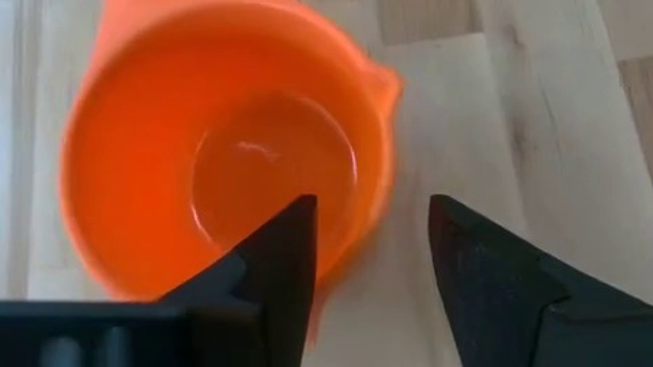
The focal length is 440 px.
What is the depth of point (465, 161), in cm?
15.4
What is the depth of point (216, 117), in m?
0.15
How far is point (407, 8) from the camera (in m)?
0.17
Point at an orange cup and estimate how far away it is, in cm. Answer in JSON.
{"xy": [231, 117], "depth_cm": 15.9}
